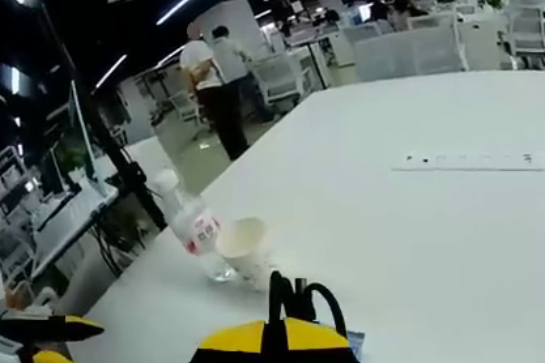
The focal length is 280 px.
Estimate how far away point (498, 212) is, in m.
0.27
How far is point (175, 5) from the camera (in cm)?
357.3
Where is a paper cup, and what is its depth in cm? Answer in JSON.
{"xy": [241, 243], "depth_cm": 32.6}
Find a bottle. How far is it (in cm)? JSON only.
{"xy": [191, 218], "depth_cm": 33.8}
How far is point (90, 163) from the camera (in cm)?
47.8
